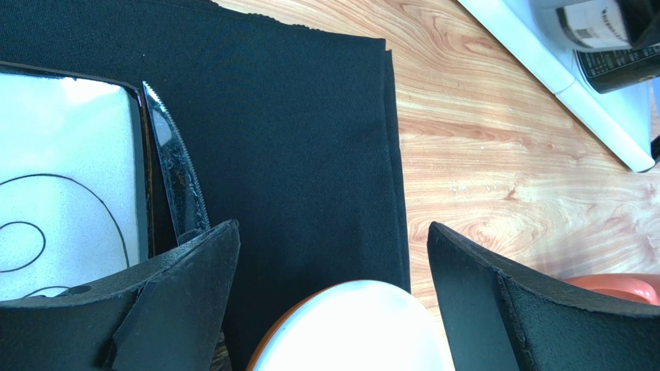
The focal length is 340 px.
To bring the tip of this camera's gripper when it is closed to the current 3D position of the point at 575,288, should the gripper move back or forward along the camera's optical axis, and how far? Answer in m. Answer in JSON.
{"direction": "back", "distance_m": 0.069}

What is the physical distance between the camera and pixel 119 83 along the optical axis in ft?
0.495

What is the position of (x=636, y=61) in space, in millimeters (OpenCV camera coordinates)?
(335, -142, 368)

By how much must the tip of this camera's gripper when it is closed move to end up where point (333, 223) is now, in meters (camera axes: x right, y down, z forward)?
(0.000, 0.004, 0.069)

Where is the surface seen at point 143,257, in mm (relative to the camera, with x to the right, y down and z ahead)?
(-84, 30, 146)

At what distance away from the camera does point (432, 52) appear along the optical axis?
30.7 centimetres

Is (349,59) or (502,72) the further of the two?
(502,72)

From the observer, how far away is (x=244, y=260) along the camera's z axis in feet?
0.614

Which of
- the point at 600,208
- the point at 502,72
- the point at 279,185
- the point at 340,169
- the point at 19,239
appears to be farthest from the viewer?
the point at 600,208

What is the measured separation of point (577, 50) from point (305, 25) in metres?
0.338

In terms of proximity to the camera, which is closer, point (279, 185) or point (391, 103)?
point (279, 185)

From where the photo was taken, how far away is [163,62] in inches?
6.97

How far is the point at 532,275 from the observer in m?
0.088

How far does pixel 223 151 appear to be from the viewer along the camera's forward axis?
18.9 centimetres

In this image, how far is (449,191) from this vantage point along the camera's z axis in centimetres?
29.3

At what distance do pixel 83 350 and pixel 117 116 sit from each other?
12.2cm

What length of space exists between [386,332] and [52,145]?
0.183 metres

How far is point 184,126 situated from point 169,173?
2.7 cm

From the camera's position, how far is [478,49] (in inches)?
13.57

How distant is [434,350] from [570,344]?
0.447 ft

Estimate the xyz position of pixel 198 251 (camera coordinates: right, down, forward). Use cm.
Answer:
(-4.2, 1.9, 10.3)

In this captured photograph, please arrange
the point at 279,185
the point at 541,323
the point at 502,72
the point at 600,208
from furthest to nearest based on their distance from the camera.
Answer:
the point at 600,208 > the point at 502,72 > the point at 279,185 > the point at 541,323

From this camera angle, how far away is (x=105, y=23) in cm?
16.5

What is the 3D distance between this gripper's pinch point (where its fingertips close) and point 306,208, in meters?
0.064

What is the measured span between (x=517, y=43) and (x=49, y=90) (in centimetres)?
39.5

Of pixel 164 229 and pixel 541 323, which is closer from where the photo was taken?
pixel 541 323

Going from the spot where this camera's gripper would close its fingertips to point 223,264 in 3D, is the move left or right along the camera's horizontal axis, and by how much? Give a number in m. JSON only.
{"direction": "left", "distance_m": 0.041}
